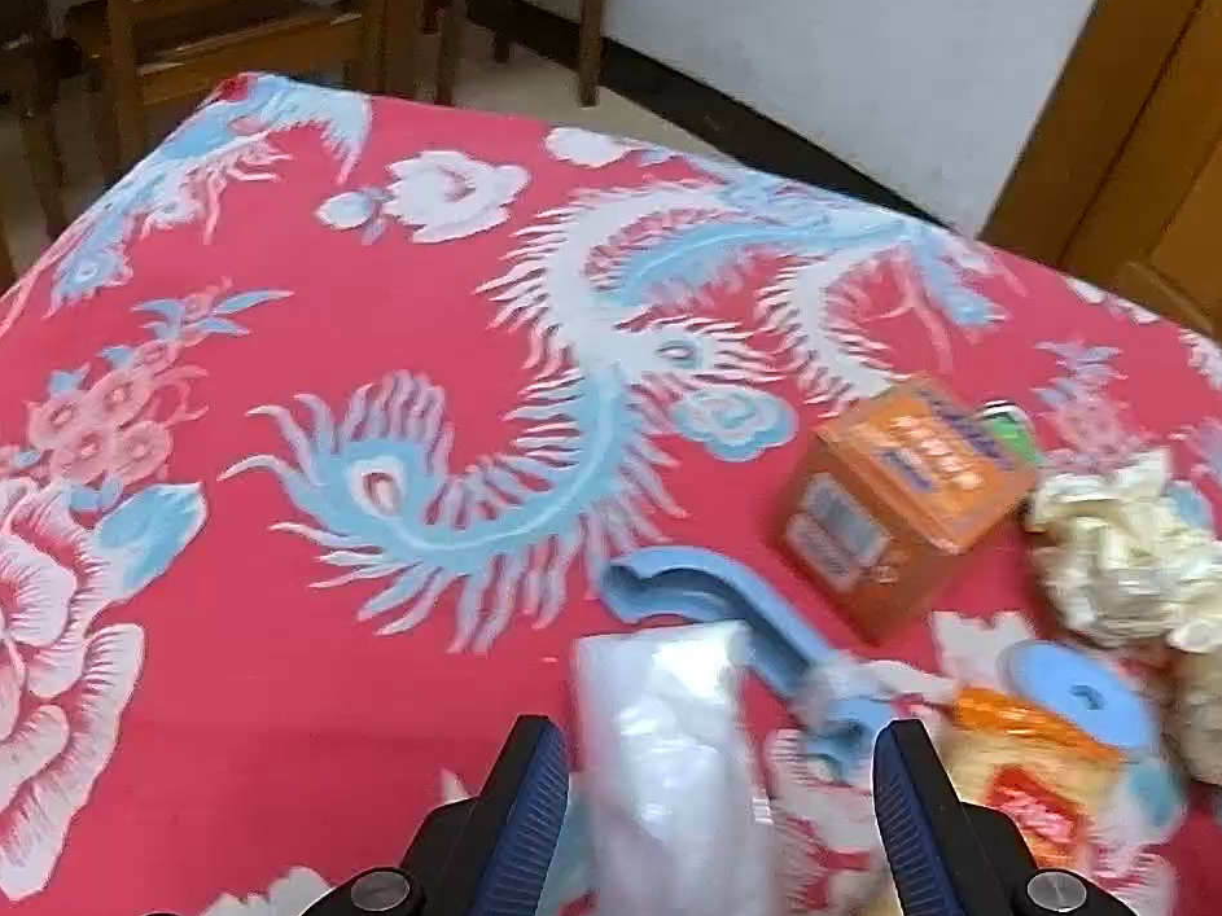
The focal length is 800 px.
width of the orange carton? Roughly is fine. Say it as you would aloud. six centimetres
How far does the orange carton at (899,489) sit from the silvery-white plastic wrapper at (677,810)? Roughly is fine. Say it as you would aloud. nine centimetres
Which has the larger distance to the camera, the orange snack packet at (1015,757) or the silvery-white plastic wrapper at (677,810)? the orange snack packet
